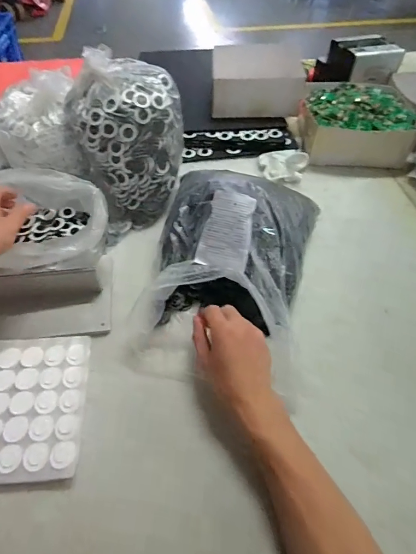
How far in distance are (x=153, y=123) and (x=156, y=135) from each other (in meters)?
0.02

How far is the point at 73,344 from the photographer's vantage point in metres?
0.49

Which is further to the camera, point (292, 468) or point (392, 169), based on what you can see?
point (392, 169)

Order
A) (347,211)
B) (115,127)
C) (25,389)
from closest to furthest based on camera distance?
(25,389), (115,127), (347,211)

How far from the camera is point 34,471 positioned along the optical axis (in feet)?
1.33

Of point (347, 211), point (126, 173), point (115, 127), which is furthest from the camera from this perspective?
point (347, 211)

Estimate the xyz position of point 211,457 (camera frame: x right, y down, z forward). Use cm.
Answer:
(0.2, 20.1, 44.9)

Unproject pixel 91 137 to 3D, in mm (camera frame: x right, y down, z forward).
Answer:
(-182, -219, 538)

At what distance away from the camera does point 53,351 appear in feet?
1.59

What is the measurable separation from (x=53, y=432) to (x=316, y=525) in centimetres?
28.2

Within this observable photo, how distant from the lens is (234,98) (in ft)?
2.51

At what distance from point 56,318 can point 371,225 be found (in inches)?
21.83

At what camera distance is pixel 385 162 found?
30.27 inches

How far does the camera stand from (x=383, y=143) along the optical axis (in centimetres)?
74.4

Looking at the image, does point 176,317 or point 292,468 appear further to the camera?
point 176,317

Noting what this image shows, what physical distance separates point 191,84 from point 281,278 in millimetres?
701

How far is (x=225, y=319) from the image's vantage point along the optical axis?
441 mm

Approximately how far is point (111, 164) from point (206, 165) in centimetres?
26.1

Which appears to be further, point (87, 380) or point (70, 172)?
point (70, 172)

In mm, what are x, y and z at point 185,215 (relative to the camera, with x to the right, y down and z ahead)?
(-36, -96, 554)

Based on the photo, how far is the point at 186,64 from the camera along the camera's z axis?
945 millimetres

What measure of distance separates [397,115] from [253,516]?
2.460 ft

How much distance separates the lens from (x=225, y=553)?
1.330 feet
